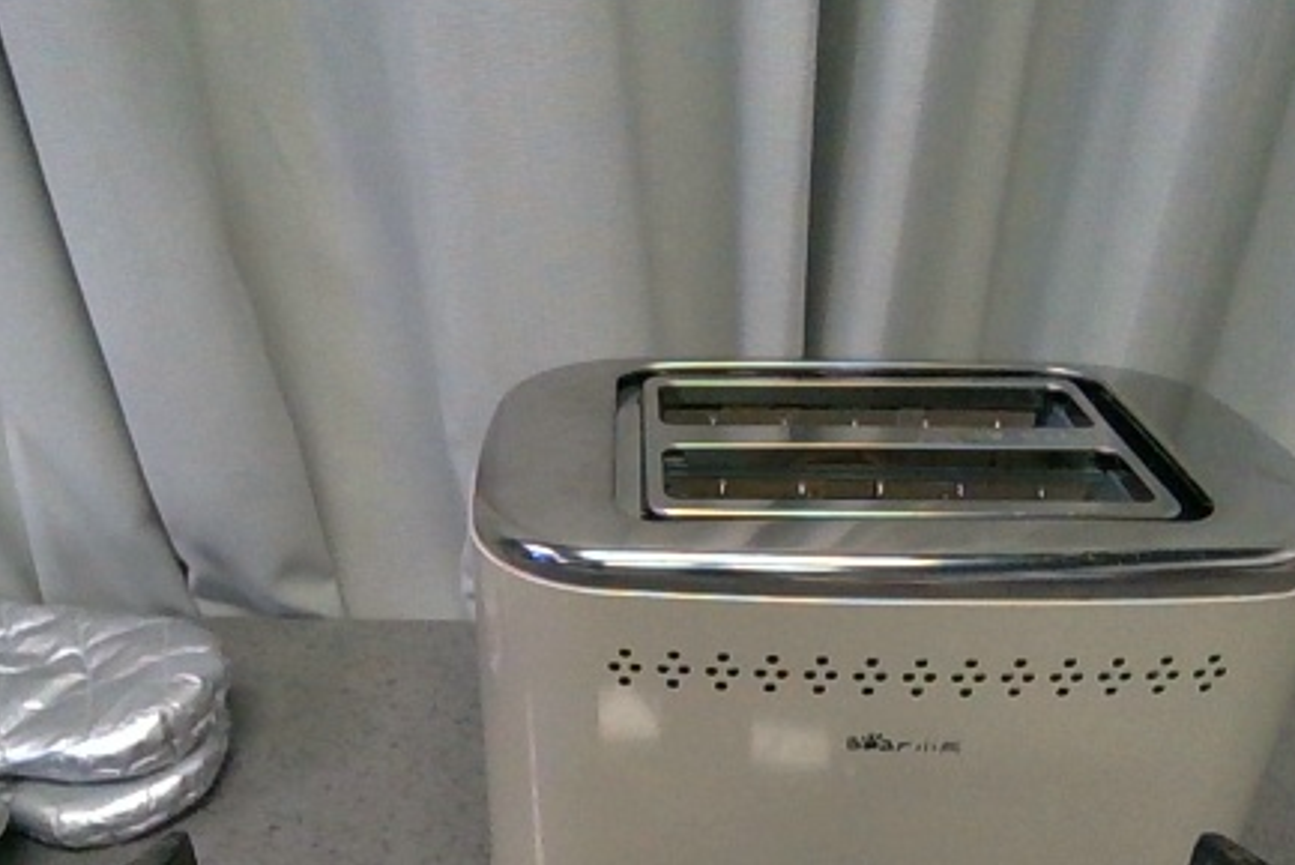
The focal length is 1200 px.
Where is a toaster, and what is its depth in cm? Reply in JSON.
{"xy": [889, 665], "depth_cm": 32.7}
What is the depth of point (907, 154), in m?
0.514
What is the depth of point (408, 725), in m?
0.550
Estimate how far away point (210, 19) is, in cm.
49.5
